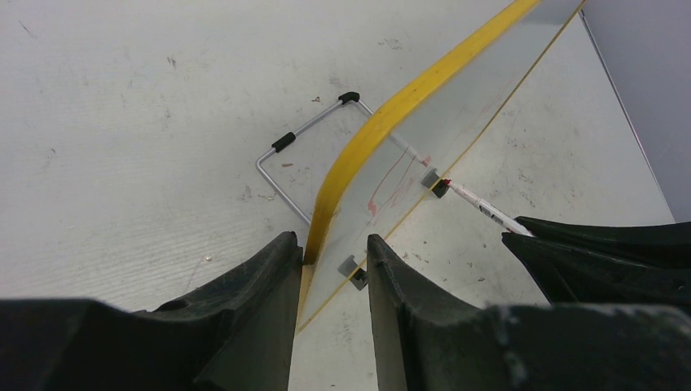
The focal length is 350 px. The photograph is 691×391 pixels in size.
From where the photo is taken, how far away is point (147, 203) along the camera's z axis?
1.022 ft

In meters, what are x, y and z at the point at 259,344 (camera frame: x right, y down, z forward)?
(-0.020, 0.034, 0.082)

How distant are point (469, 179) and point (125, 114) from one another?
0.41 meters

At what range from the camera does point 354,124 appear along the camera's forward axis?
0.42 meters

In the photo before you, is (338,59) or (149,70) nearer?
(149,70)

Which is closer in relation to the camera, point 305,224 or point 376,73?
point 305,224

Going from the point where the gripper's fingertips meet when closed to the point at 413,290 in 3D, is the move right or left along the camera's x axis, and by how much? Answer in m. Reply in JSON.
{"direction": "right", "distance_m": 0.022}

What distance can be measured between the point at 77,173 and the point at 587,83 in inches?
32.05

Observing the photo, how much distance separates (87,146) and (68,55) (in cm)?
9.0

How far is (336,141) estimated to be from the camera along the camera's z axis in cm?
40.6

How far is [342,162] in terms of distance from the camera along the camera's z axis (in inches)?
3.61

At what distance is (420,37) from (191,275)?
17.41 inches

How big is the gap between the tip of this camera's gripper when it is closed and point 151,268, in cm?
22.3

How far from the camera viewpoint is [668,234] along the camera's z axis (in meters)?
0.25

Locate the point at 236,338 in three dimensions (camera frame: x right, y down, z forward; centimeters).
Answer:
(-2.0, 2.6, 6.6)

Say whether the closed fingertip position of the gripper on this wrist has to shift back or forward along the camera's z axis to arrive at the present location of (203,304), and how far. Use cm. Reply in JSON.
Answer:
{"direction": "back", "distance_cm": 7.6}

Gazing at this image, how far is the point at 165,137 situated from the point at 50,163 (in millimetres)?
91

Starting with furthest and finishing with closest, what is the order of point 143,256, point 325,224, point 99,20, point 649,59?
point 649,59 > point 99,20 > point 143,256 > point 325,224

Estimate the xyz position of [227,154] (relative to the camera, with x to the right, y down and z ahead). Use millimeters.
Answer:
(-116, -46, 352)

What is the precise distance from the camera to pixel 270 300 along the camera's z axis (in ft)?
0.31

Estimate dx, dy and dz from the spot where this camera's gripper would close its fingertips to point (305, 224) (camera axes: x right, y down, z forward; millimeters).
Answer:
(-34, 8, 215)

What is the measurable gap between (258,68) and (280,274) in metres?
0.34

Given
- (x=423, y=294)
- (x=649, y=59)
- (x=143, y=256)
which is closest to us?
(x=423, y=294)

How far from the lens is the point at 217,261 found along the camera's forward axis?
0.32 meters

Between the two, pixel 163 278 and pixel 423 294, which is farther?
pixel 163 278

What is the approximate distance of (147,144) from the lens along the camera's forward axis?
1.064ft

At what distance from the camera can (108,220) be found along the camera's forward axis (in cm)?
29.6
